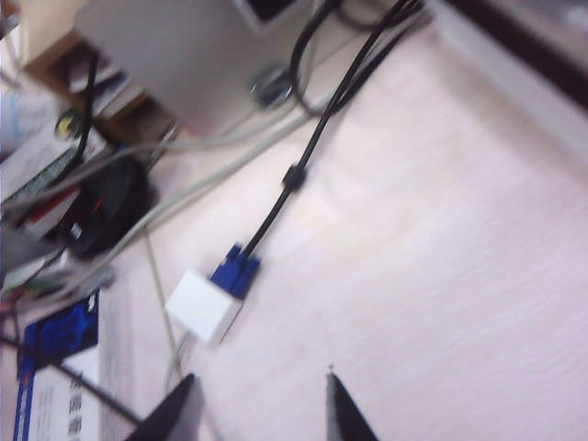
Prompt: Can you tell if the point at (x=220, y=167) is closer to the camera than the blue plug at (x=237, y=272)?
A) Yes B) No
Response: B

Prompt: whether the point at (x=429, y=322) is farther from the viewer than the white adapter at (x=203, y=306)
A) Yes B) No
Response: B

Prompt: Quick sanity check: the point at (x=148, y=155) more than 200 millimeters out from the camera?
A) Yes B) No
Response: A

Prompt: Which one is closer up, the point at (x=342, y=338) or the point at (x=186, y=199)?
A) the point at (x=186, y=199) B) the point at (x=342, y=338)
Response: B

Prompt: What is the Euclidean distance between the white adapter at (x=203, y=306) and the blue plug at (x=237, y=272)?
A) 13 millimeters B) 8 millimeters C) 38 millimeters D) 22 millimeters
Response: C

Prompt: What is the distance between the point at (x=429, y=322) and the point at (x=548, y=267), measured point to point?
A) 540 millimeters B) 280 millimeters C) 76 millimeters D) 146 millimeters
Response: C

Prompt: depth from camera for the point at (x=460, y=317)
A) 256 millimeters B) 124 millimeters
Response: A

Prompt: Compute the depth of the point at (x=548, y=267) in camera coordinates.
A) 246 millimeters B) 360 millimeters C) 527 millimeters
Response: A

